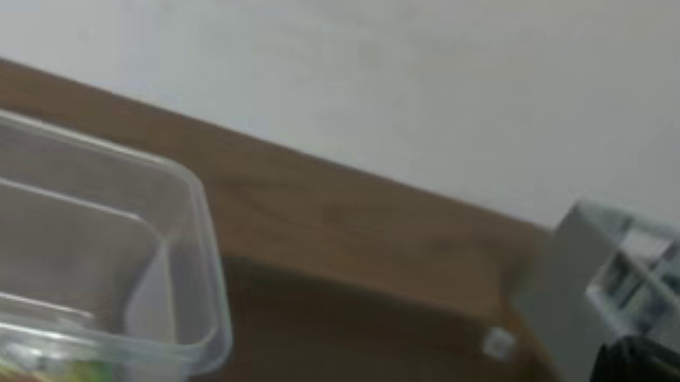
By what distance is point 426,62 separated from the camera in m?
0.668

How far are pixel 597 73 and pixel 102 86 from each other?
477mm

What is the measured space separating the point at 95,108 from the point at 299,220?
0.628ft

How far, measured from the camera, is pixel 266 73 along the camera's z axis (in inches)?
24.86

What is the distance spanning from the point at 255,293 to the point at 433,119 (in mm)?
316

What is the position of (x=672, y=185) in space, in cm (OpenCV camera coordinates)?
(36.1, -0.8, 82.8)

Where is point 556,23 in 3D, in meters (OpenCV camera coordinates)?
(0.201, -0.159, 0.684)

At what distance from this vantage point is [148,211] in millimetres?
341

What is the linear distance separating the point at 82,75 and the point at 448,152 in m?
0.361

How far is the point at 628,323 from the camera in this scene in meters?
0.527

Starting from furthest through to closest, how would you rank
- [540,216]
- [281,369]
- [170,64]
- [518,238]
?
1. [540,216]
2. [518,238]
3. [170,64]
4. [281,369]

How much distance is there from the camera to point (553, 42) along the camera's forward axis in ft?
2.278

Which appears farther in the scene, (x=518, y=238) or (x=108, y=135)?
(x=518, y=238)

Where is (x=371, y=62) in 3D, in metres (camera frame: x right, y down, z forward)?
(0.027, -0.118, 0.653)

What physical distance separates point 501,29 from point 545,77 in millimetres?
75

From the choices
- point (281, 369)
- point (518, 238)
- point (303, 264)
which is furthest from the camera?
point (518, 238)

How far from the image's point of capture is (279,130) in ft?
2.179

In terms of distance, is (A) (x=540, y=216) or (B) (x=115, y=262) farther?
(A) (x=540, y=216)

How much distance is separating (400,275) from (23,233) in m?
0.314

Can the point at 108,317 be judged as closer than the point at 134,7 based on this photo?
Yes

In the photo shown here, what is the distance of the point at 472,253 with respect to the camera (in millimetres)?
672

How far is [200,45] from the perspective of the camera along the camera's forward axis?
23.68 inches

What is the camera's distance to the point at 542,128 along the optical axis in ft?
2.434
